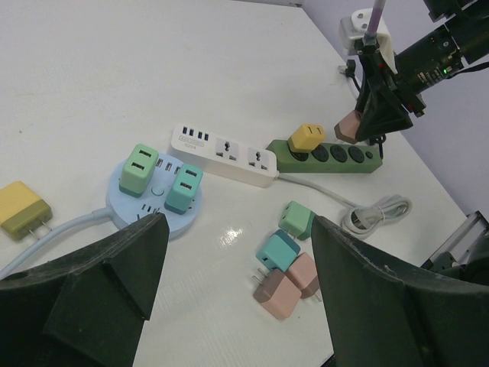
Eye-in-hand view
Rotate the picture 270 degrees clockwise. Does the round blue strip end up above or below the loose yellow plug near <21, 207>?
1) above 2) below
1) above
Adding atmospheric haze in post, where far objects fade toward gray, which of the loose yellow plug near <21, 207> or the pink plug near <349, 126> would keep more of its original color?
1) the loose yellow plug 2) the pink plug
1) the loose yellow plug
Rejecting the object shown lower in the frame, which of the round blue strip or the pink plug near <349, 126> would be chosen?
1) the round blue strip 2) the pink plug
2) the pink plug
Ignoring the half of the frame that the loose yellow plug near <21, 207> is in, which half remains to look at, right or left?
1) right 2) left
1) right
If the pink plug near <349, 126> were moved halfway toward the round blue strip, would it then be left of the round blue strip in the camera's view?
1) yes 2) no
2) no
